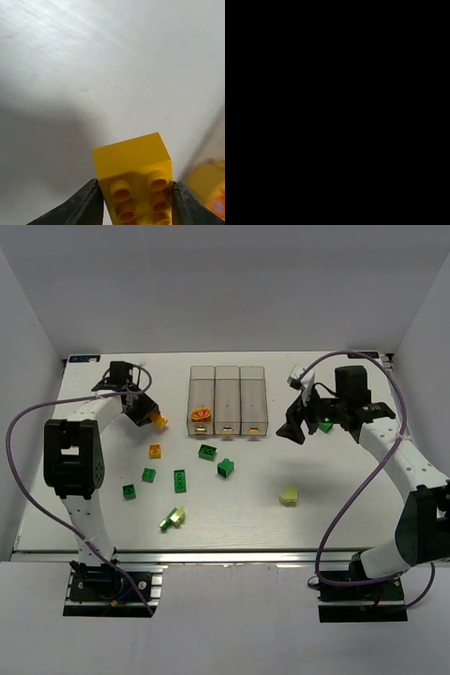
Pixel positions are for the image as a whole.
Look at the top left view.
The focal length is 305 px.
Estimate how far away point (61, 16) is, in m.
0.158
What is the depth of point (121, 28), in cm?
17.7
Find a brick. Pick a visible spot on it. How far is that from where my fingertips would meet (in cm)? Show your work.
Where the fingertips would meet: at (138, 187), depth ~ 14.9 cm
Brick: at (133, 189), depth ~ 13.2 cm
Forward = object depth - fingertip depth = 13.2 - 14.9 = -1.7 cm
Right of the fingertips ~ -0.1 cm
Down from the fingertips ~ -0.1 cm
Straight-line distance = sqrt(forward**2 + right**2 + down**2) = sqrt((-1.7)**2 + (-0.1)**2 + (-0.1)**2) = 1.7 cm
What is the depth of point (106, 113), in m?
0.195
